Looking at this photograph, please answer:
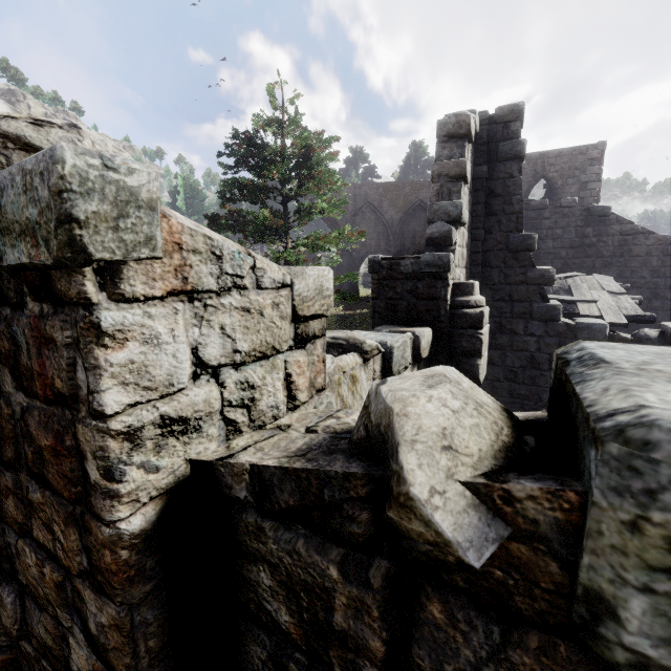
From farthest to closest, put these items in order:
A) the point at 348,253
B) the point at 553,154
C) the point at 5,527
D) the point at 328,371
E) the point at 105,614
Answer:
the point at 348,253
the point at 553,154
the point at 328,371
the point at 5,527
the point at 105,614

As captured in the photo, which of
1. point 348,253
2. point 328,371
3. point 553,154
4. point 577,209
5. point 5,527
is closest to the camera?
point 5,527

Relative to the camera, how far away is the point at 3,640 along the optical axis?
1.80 m

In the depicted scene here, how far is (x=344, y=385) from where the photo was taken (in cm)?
298

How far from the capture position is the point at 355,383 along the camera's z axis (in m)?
3.18

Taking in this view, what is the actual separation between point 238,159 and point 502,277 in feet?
37.2

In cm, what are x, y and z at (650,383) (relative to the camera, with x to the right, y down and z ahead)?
(69, 10, 74)

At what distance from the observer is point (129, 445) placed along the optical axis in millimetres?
1048

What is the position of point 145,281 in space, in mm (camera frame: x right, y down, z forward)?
(-593, -168, 1045)

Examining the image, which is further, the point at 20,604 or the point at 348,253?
the point at 348,253

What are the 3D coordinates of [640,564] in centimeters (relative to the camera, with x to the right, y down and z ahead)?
(51, 38, 56)

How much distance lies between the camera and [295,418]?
5.57 feet

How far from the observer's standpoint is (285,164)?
1254 cm

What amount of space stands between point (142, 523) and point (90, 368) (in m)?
0.55

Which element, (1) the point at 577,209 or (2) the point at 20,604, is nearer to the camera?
(2) the point at 20,604

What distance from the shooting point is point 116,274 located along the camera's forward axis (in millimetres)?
971

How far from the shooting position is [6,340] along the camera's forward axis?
46.9 inches

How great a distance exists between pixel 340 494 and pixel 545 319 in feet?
32.8

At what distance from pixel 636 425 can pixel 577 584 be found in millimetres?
348

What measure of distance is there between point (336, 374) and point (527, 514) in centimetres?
216

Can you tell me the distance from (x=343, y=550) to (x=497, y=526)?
1.50ft

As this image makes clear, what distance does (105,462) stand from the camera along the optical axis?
3.33ft
